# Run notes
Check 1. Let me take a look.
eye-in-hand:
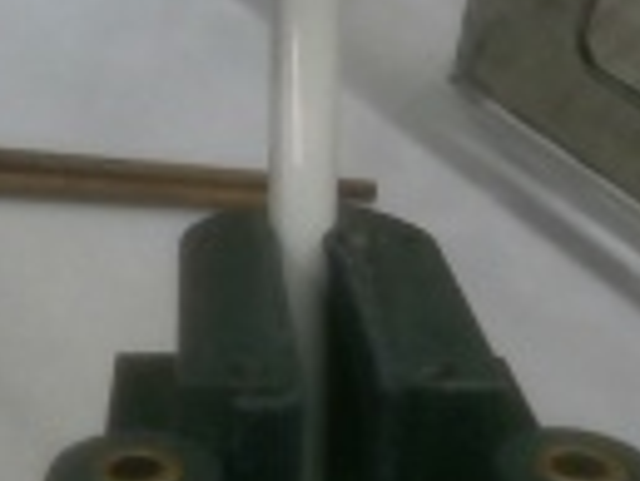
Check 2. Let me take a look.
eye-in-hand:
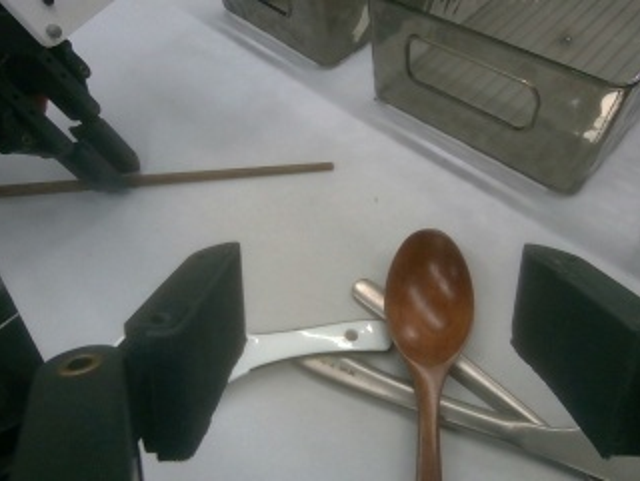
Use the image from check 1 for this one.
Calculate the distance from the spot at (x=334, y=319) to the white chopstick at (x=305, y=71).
0.019 m
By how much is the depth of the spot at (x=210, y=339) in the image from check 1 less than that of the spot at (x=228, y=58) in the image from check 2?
0.288 m
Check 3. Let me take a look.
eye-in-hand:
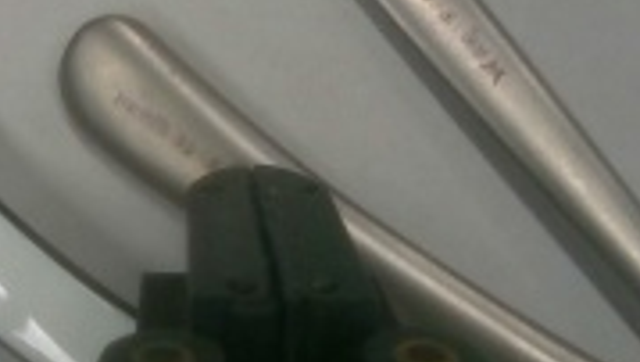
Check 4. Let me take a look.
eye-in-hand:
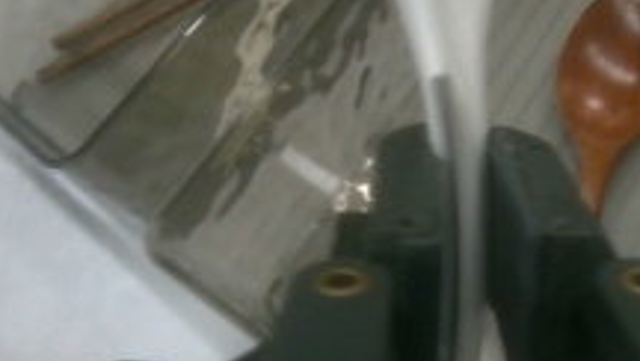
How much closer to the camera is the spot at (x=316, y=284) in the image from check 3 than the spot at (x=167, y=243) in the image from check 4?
0.121 m
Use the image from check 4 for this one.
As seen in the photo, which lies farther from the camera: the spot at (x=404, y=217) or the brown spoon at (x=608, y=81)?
the brown spoon at (x=608, y=81)
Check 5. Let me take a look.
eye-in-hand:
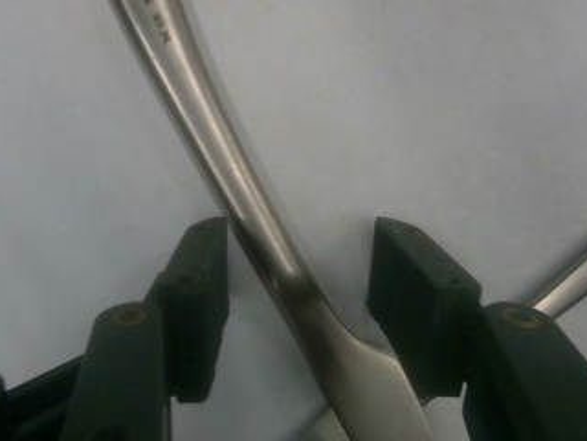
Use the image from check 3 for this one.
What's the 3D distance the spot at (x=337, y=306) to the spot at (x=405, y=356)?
0.007 m
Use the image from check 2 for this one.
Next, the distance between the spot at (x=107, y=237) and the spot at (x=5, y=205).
0.094 m
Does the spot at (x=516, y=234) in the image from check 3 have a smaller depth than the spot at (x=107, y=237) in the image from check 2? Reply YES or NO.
YES
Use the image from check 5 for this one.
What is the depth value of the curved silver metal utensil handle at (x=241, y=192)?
0.107 m
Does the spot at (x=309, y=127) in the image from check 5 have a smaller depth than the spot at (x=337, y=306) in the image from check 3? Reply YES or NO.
NO
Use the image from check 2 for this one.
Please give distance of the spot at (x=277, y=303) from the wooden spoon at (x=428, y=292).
0.082 m
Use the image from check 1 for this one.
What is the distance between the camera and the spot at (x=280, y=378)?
0.073 m
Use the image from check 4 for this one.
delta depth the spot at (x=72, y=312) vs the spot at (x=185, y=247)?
0.086 m
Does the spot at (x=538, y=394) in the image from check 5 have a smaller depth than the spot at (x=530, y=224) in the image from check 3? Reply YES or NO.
YES
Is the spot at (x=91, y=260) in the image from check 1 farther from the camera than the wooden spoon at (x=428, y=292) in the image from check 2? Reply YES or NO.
YES
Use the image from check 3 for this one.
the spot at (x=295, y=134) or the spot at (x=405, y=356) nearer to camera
the spot at (x=405, y=356)
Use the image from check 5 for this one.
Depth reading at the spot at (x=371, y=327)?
0.111 m
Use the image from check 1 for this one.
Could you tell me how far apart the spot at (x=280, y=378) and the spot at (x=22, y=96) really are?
0.227 m
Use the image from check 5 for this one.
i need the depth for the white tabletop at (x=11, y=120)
0.103 m
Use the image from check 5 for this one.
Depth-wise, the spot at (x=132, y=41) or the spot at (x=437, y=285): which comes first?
the spot at (x=437, y=285)
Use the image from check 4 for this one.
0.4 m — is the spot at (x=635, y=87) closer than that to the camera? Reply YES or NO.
YES
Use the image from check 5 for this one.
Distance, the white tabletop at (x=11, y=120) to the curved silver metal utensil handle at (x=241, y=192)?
0.066 m
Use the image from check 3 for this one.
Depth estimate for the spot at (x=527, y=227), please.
0.121 m
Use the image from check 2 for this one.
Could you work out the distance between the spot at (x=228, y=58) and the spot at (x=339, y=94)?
0.110 m
